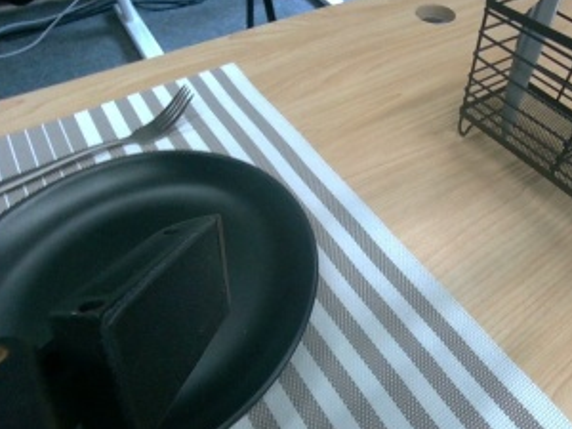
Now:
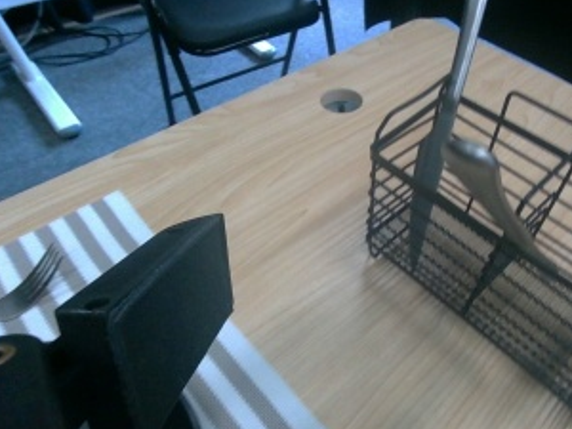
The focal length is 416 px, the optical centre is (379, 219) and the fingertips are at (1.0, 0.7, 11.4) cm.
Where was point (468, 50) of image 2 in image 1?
out of view
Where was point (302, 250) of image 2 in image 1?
[395, 123]
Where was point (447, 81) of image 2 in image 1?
out of view
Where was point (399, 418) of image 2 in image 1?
[480, 257]
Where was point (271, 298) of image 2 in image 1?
[367, 154]
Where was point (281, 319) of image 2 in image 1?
[375, 171]
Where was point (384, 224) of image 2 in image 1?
[480, 100]
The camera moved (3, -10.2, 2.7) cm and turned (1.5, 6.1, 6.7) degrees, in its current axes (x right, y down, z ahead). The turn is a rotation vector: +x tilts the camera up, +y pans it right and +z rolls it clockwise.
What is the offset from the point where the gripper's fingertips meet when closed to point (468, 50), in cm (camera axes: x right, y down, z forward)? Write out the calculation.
Match in image 1: out of view, so can't triangulate
Depth: about 26.5 cm
Right of the camera = (x - centre x) * depth / focal length = (468 - 379) * 26.5 / 416 = 5.7 cm
Down from the camera = (y - centre y) * depth / focal length = (50 - 219) * 26.5 / 416 = -10.8 cm
From the fingertips = (right, down, depth) - fingertips = (5.7, -10.8, 26.5) - (1.0, 0.7, 11.4) = (4.7, -11.5, 15.1) cm
Would closing now pinch that exact spot? no
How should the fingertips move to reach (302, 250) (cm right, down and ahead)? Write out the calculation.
Match in image 1: (395, 123)
Lens distortion: small
Corrected for the turn = (395, 123) rotated by (-1.5, -6.1, -6.7) degrees = (340, 136)
Parallax in y = 136 - 250 = -114 px
Pixels from centre = 136 - 219 = -83 px
Depth = (focal length * move down - pixels from centre * move ahead) / parallax = (416 * (-10.2) - (-83) * 2.7) / (-114) = (-4243.2 - (-224.1)) / (-114) = -4019.1 / (-114) = 35.3 cm
Right of the camera = (x - centre x) * depth / focal length = (302 - 379) * 35.3 / 416 = -6.5 cm
Down from the camera = (y - centre y) * depth / focal length = (250 - 219) * 35.3 / 416 = 2.6 cm
From the fingertips = (right, down, depth) - fingertips = (-6.5, 2.6, 35.3) - (1.0, 0.7, 11.4) = (-7.5, 1.9, 23.9) cm
Would closing now pinch that exact spot? no
